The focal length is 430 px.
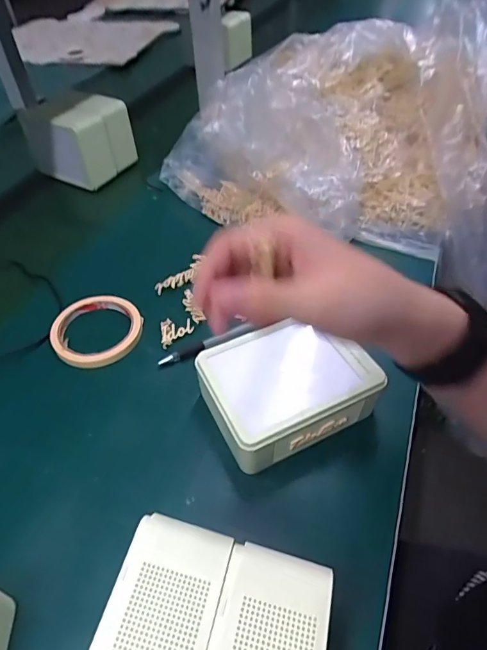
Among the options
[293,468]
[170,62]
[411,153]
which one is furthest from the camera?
[170,62]

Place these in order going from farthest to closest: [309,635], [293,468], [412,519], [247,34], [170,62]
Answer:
1. [170,62]
2. [247,34]
3. [412,519]
4. [293,468]
5. [309,635]

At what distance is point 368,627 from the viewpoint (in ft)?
1.15

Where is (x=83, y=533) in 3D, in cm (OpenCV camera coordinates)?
(-12.3, 16.0, 33.0)

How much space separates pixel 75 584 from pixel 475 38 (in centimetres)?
96.8

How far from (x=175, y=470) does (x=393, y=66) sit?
0.68m

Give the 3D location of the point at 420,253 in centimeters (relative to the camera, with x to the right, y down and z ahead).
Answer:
(22.7, -9.2, 55.0)

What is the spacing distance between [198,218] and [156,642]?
50.8cm

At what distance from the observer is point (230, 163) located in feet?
2.09

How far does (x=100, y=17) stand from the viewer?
141.4 cm

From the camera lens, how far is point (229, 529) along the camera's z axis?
1.119ft

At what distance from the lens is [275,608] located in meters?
0.21

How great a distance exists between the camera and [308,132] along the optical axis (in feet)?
1.85

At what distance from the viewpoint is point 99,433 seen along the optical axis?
1.272ft

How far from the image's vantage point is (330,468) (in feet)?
1.25

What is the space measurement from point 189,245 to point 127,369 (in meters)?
0.22

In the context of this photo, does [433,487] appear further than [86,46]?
No

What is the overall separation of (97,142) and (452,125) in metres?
0.52

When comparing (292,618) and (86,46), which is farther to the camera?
(86,46)

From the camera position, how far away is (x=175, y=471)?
1.187 ft

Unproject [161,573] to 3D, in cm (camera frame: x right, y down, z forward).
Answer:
(-4.2, 12.9, 22.2)

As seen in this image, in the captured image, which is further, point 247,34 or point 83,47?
point 83,47

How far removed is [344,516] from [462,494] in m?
0.25
